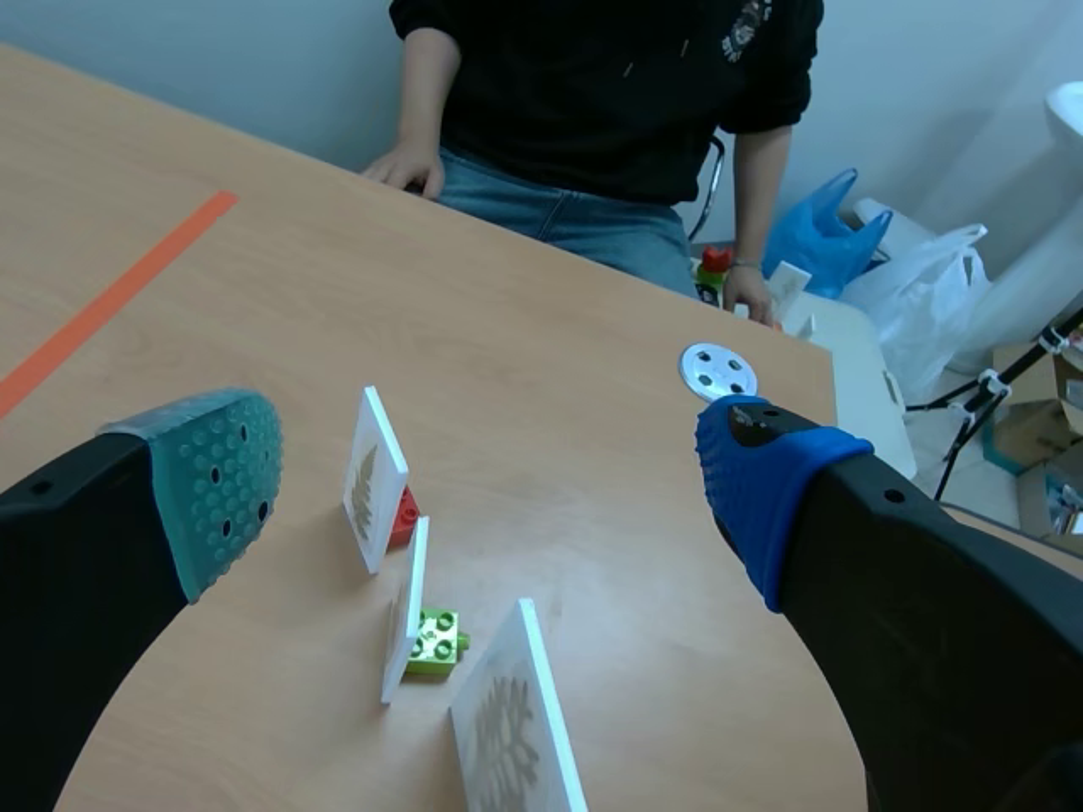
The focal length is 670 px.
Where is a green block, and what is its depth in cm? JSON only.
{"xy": [442, 643], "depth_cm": 38.0}
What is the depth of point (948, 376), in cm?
228.6
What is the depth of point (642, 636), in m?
0.44
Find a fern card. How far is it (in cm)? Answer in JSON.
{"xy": [378, 472], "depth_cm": 36.3}
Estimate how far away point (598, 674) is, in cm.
41.2
